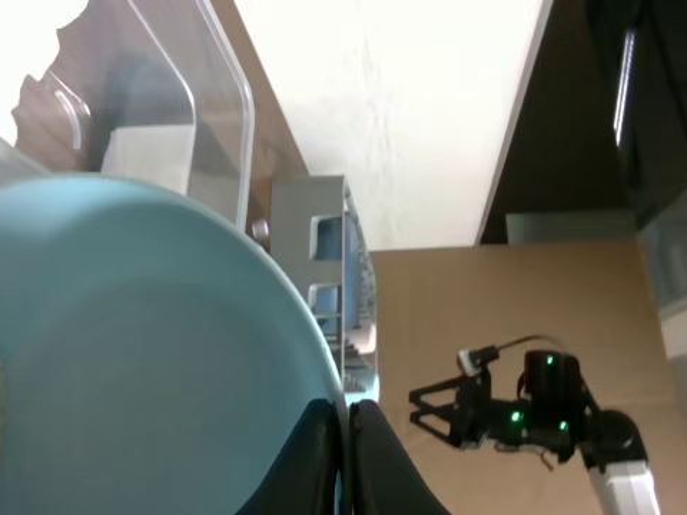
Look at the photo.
Checking: how far is the spot at pixel (x=460, y=93) from my camera right now, in inches?
=> approximately 27.3 inches
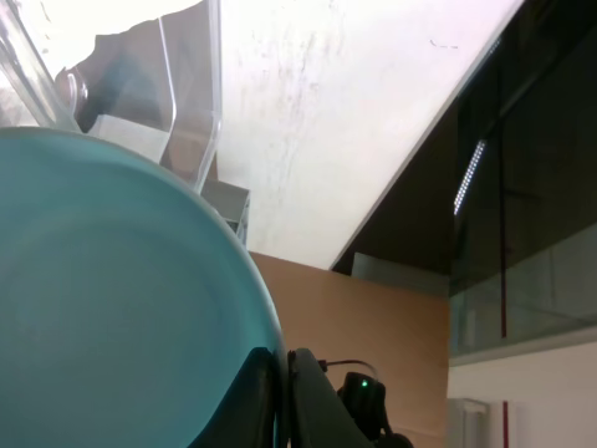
Checking: how far is the spot at pixel (x=564, y=268) from my camera right now, in inches?
=> approximately 62.3 inches
